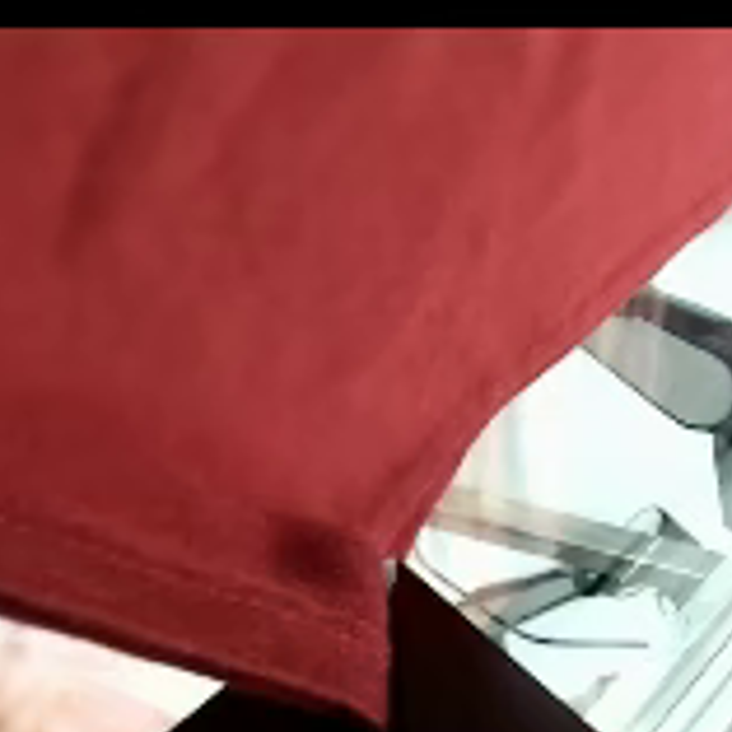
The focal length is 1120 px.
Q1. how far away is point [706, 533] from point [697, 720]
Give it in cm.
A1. About 11.7 centimetres apart.

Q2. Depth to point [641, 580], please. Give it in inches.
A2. Somewhere near 17.2 inches.

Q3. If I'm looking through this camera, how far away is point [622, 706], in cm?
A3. 45.7 centimetres, roughly.

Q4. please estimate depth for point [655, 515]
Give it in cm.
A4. The camera is 42.9 centimetres from point [655, 515].

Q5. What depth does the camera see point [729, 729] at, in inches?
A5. 24.6 inches or so.

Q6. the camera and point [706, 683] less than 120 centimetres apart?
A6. Yes

